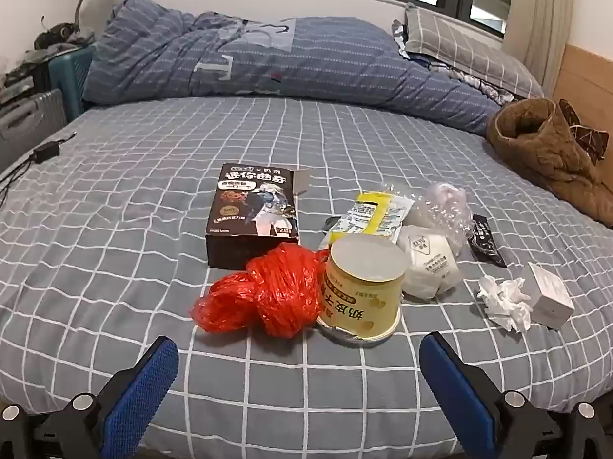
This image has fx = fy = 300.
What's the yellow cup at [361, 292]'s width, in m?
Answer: Around 0.065 metres.
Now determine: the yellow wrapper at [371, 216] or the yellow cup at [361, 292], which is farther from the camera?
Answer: The yellow wrapper.
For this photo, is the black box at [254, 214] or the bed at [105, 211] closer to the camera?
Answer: The black box.
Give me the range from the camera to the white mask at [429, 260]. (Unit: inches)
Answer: Around 11.4 inches.
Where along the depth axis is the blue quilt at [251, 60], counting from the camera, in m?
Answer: Around 0.774 metres.
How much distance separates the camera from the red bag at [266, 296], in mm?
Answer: Around 216 millimetres.
